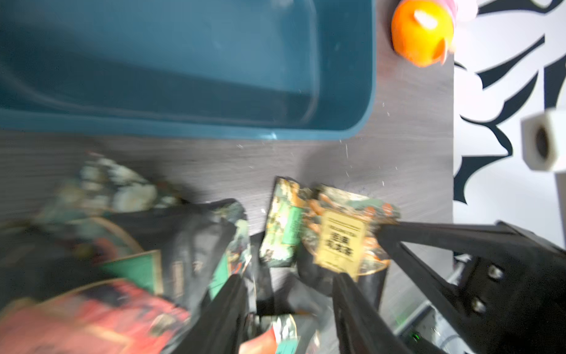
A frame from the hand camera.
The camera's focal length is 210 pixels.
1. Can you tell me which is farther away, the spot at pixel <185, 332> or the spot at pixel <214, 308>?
the spot at pixel <185, 332>
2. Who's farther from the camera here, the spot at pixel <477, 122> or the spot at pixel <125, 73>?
the spot at pixel <477, 122>
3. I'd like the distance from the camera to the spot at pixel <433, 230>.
about 13.0 centimetres
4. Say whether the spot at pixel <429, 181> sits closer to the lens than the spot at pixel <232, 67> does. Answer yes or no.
no
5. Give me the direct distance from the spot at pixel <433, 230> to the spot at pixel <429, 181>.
about 33.5 centimetres
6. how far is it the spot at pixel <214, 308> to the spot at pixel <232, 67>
about 15.8 centimetres
